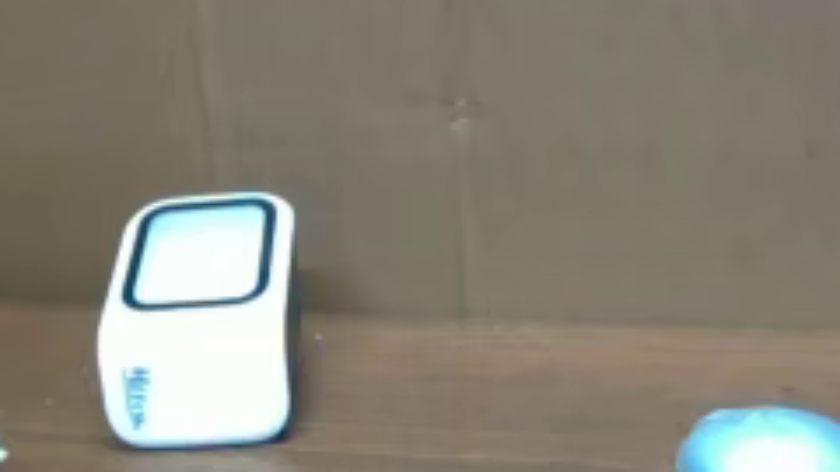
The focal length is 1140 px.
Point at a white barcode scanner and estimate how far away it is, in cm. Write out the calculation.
Pixel: (204, 302)
Opposite edges: (103, 319), (295, 319)
Apparent span = 295 - 103 = 192 px
True span: about 9.2 cm
Distance from the camera = focal length * true span / apparent span = 1140 * 9.2 / 192 = 54.6 cm
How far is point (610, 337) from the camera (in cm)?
60.7
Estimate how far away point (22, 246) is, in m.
0.746
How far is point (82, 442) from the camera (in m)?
0.562
